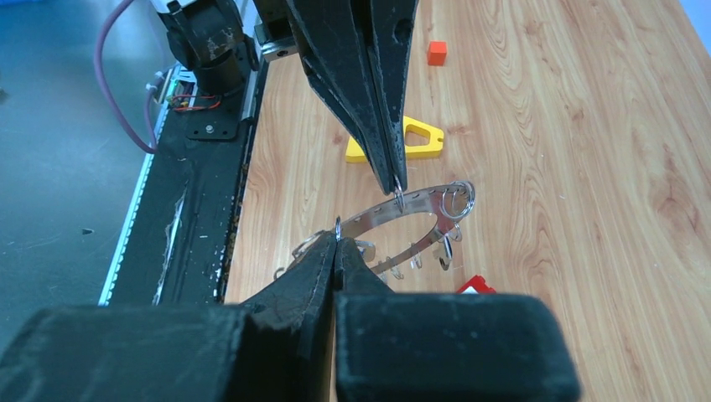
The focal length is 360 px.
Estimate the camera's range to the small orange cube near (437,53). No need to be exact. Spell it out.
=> fifty-four centimetres
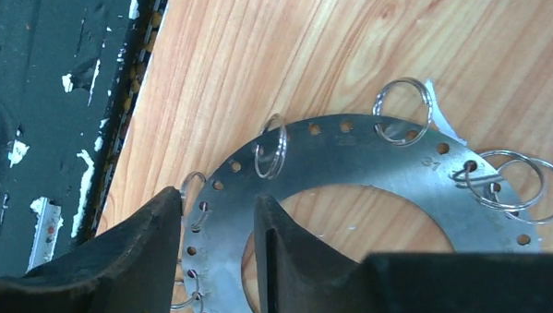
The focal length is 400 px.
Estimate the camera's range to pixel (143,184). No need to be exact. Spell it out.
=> seventeen centimetres
